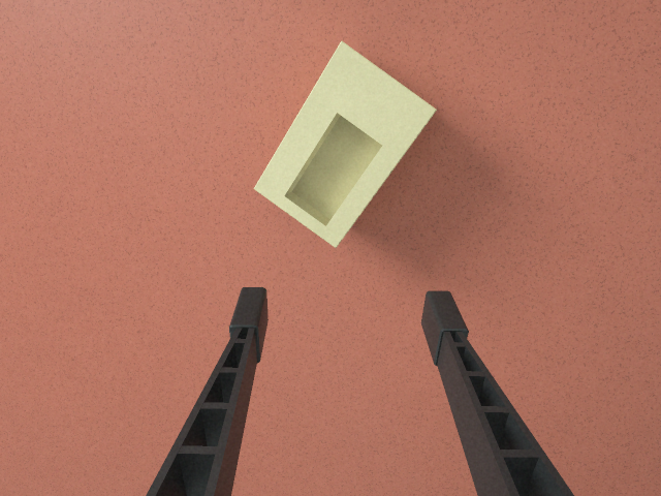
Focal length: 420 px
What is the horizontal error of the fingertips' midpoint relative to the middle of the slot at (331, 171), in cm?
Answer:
Roughly 4.6 cm
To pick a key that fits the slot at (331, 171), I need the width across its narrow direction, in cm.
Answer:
Roughly 3.0 cm
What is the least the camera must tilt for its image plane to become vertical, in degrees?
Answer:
Roughly 69°
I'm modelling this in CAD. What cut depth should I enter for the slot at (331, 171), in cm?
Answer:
Roughly 1.5 cm
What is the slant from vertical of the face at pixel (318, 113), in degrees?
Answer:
Roughly 90°
